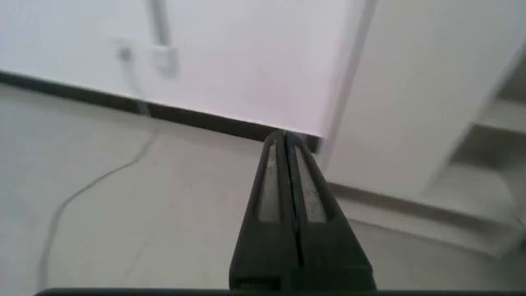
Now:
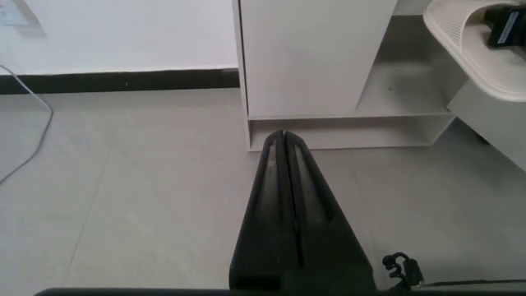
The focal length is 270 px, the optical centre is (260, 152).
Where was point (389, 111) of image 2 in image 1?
[457, 207]
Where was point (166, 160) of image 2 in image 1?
[236, 197]
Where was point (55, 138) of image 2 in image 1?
[153, 154]
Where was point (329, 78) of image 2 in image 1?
[405, 162]
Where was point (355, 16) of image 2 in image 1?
[442, 118]
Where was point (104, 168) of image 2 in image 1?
[184, 189]
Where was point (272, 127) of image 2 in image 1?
[337, 194]
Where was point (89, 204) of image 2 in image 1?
[165, 215]
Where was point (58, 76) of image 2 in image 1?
[171, 107]
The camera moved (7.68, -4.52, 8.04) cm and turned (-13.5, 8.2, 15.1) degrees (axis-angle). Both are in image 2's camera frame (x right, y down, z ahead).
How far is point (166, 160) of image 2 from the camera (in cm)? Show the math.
Same point in image 1: (236, 197)
Lens distortion: small
Corrected for the turn = (236, 197) rotated by (13.5, -8.2, -15.1) degrees = (202, 144)
Parallax in x = 202 - 166 = 36 px
Pixels from centre = 202 - 260 = -58 px
Depth = (focal length × move right - pixels from centre × move ahead) / parallax = (270 × 7.68 - (-58) × 8.04) / 36 = (2073.6 - (-466.32)) / 36 = 2539.92 / 36 = 70.6 cm
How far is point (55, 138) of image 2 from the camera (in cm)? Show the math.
Same point in image 1: (153, 154)
Lens distortion: small
Corrected for the turn = (153, 154) rotated by (13.5, -8.2, -15.1) degrees = (100, 124)
Parallax in x = 100 - 55 = 45 px
Pixels from centre = 100 - 260 = -160 px
Depth = (focal length × move right - pixels from centre × move ahead) / parallax = (270 × 7.68 - (-160) × 8.04) / 45 = (2073.6 - (-1286.4)) / 45 = 3360 / 45 = 74.7 cm
